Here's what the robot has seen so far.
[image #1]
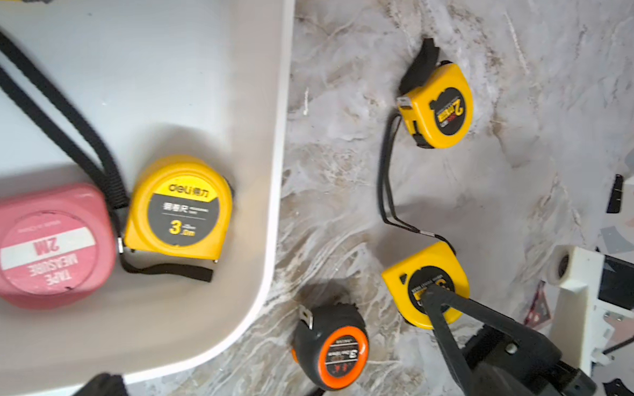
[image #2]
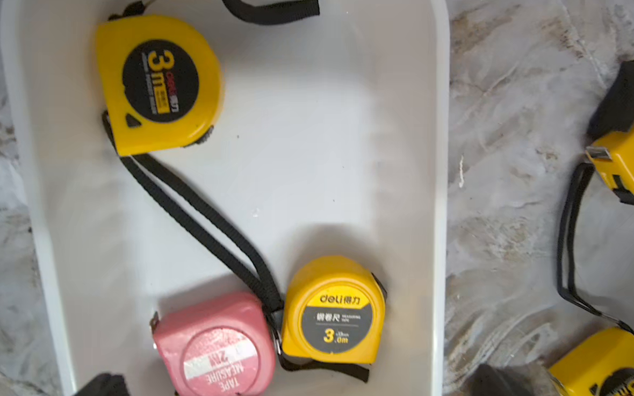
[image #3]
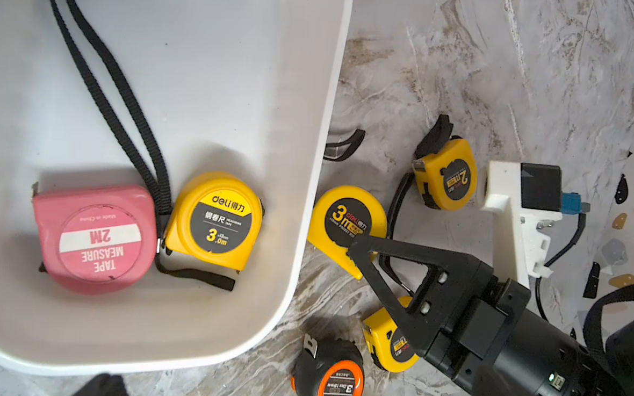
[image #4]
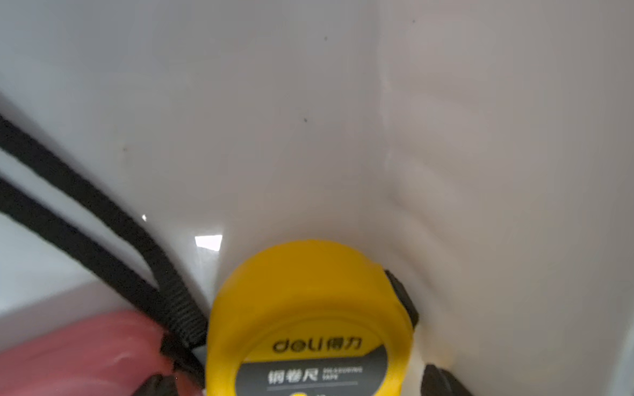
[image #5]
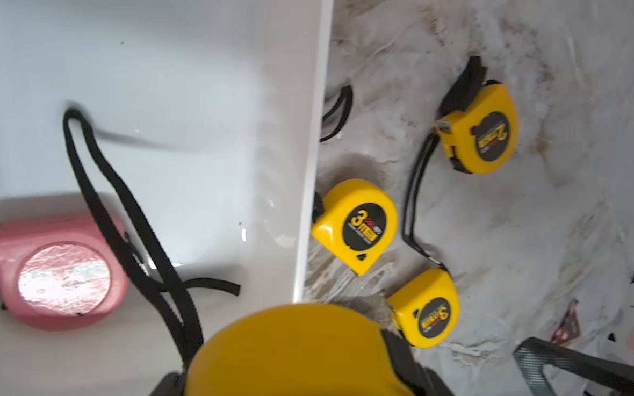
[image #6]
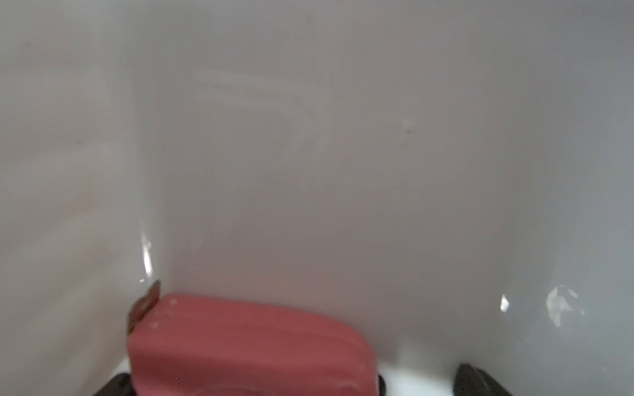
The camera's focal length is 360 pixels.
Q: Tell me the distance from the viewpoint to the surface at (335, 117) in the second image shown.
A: About 205 millimetres from the camera.
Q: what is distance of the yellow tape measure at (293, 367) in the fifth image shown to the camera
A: 74 millimetres or so.
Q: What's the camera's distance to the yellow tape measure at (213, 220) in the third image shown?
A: 226 millimetres.
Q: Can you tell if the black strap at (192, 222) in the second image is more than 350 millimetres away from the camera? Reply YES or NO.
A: NO
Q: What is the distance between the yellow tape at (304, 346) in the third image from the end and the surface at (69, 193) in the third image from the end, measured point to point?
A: About 68 millimetres.
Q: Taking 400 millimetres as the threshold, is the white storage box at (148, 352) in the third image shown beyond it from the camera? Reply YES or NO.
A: NO
